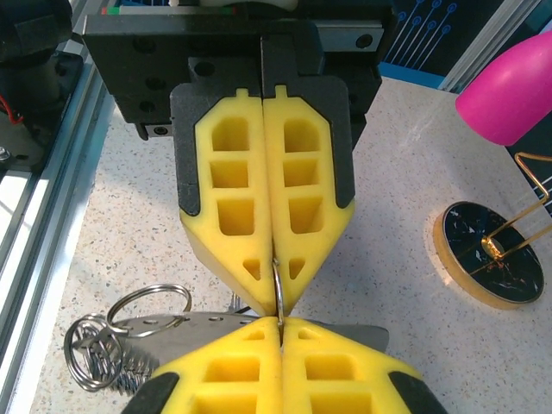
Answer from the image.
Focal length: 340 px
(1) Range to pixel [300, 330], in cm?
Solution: approx. 8.2 centimeters
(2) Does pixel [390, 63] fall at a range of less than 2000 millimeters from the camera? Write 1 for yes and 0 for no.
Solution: 1
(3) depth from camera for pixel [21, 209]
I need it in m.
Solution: approx. 0.317 meters
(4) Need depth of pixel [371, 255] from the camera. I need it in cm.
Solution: approx. 40.8 centimeters
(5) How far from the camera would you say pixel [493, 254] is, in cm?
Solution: approx. 44.4 centimeters
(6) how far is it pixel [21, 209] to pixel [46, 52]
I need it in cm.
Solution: approx. 15.5 centimeters
